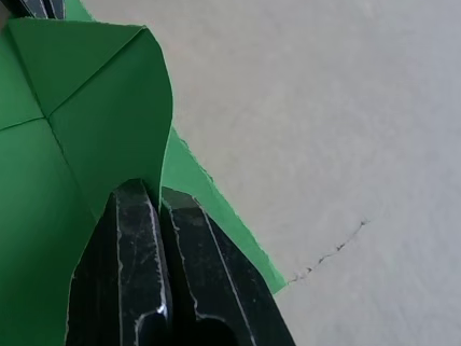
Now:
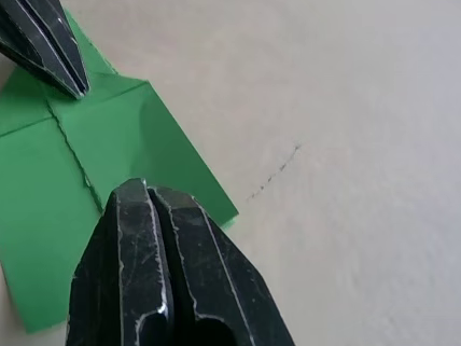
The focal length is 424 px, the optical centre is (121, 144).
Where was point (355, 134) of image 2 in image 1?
[441, 220]
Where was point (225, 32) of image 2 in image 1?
[293, 47]
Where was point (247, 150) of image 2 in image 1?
[298, 210]
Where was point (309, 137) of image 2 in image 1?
[381, 210]
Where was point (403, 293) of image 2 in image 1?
out of view
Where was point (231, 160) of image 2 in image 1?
[276, 219]
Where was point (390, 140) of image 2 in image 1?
out of view
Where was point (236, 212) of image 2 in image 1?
hidden
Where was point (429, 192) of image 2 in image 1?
out of view
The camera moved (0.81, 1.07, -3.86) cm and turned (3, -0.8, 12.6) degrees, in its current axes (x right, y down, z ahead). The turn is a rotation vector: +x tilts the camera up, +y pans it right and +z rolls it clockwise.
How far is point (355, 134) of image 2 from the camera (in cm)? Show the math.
Match in image 1: (441, 220)
Lens distortion: too large to triangulate
Depth by eye ≈ 15.2 cm
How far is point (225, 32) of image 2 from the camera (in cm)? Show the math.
Match in image 1: (293, 47)
Lens distortion: small
With the camera's turn undone = (293, 47) rotated by (-3, 0.8, -12.6) degrees = (275, 34)
Parallax in x = 275 - 225 = 50 px
Pixels from centre = 275 - 121 = 154 px
Depth = (focal length × move right - pixels from centre × move ahead) / parallax = (424 × 0.81 - 154 × (-3.86)) / 50 = (343.44 - (-594.44)) / 50 = 937.88 / 50 = 18.8 cm
